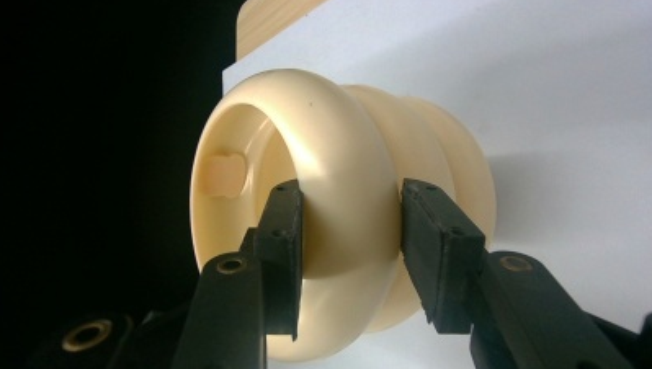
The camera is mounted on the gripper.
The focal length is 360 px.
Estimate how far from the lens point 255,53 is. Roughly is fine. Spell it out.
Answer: forty-three centimetres
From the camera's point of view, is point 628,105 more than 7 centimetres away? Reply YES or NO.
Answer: YES
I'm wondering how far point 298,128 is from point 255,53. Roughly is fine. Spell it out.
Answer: thirty-eight centimetres
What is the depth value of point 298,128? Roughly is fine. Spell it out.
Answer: nine centimetres
